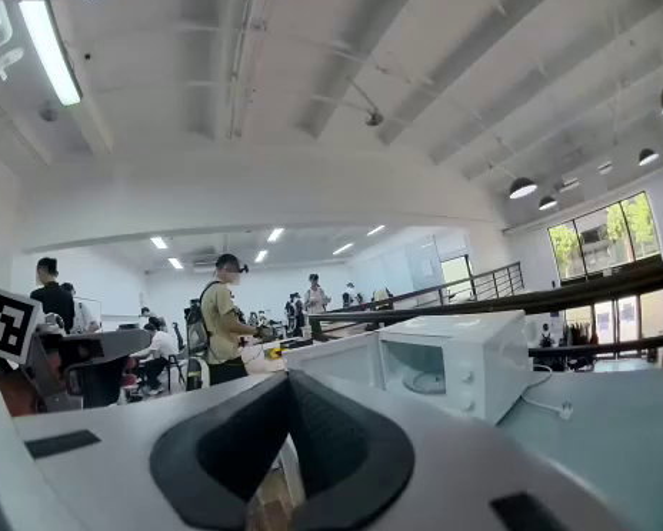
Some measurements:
Q: Estimate the distance from the camera to the spot at pixel (x=139, y=189).
A: 1.8 metres
Q: What's the depth to the microwave located at (x=459, y=363)?
A: 0.5 metres
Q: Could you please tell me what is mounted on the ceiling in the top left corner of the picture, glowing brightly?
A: It is a long, lit white ceiling light.
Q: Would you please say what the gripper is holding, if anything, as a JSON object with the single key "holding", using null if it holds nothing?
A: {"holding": null}
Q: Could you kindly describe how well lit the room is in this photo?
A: The room is brightly lit, with daylight from the windows as well as ceiling lights.
